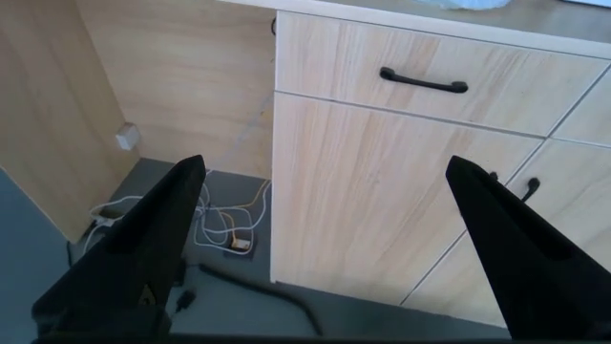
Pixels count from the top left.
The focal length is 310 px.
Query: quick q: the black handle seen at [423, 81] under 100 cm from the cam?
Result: Yes
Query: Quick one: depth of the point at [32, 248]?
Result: Approximately 114.0 cm.
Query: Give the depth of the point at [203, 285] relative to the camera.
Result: 109.9 cm or so.
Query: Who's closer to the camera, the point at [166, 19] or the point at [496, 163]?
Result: The point at [496, 163] sits closer.
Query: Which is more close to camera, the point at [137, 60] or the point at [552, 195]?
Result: I'd say the point at [552, 195].
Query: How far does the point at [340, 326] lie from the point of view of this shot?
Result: Looks like 103.5 cm.
